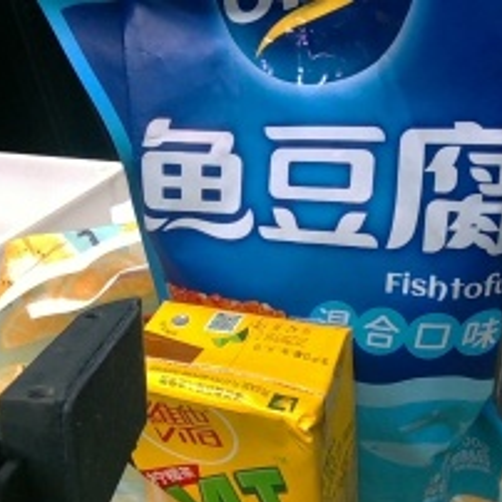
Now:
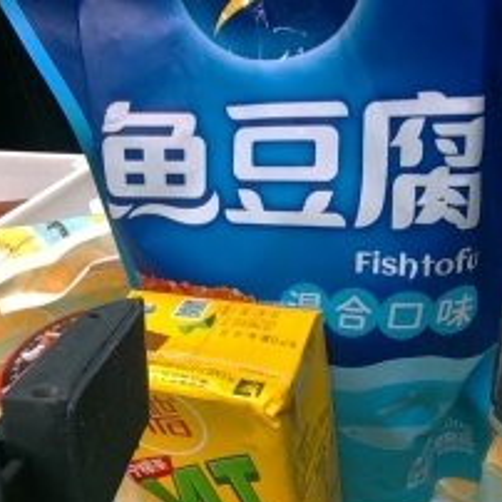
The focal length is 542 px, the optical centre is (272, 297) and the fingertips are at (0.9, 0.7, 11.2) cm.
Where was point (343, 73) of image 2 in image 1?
[382, 100]
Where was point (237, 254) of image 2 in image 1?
[269, 270]
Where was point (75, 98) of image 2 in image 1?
[117, 113]
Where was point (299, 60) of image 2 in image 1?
[338, 86]
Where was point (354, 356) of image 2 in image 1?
[379, 373]
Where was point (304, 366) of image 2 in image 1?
[335, 383]
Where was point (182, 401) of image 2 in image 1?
[216, 413]
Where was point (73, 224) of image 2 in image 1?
[103, 233]
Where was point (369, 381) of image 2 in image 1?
[393, 398]
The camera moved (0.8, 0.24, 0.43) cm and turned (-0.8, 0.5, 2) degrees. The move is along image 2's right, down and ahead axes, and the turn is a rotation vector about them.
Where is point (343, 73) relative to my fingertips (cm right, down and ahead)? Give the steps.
Match in image 1: (382, 100)
Lens distortion: small
Without the rotation = (382, 100) rotated by (0.8, -0.5, -2) degrees = (371, 88)
Shift in x = 371 - 343 = 28 px
Pixels from centre = 371 - 272 = 99 px
Depth = (focal length × move right - pixels from centre × move ahead) / shift = (542 × 0.8 - 99 × 0.43) / 28 = (433.6 - 42.57) / 28 = 391.03 / 28 = 14.0 cm
Right of the camera = (x - centre x) × depth / focal length = (343 - 272) × 14.0 / 542 = 1.8 cm
Down from the camera = (y - centre y) × depth / focal length = (73 - 297) × 14.0 / 542 = -5.8 cm
Offset = (right, down, depth) - fingertips = (1.8, -5.8, 14.0) - (0.9, 0.7, 11.2) = (0.9, -6.5, 2.8) cm
Between the fingers? no
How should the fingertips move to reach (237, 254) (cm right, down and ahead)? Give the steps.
Match in image 1: (269, 270)
Lens distortion: small
Without the rotation = (269, 270) rotated by (0.8, -0.5, -2) degrees = (263, 263)
Shift in x = 263 - 237 = 26 px
Pixels from centre = 263 - 272 = -9 px
Depth = (focal length × move right - pixels from centre × move ahead) / shift = (542 × 0.8 - (-9) × 0.43) / 26 = (433.6 - (-3.87)) / 26 = 437.47 / 26 = 16.8 cm
Right of the camera = (x - centre x) × depth / focal length = (237 - 272) × 16.8 / 542 = -1.1 cm
Down from the camera = (y - centre y) × depth / focal length = (254 - 297) × 16.8 / 542 = -1.3 cm
Offset = (right, down, depth) - fingertips = (-1.1, -1.3, 16.8) - (0.9, 0.7, 11.2) = (-2.0, -2.0, 5.6) cm
Between the fingers? no
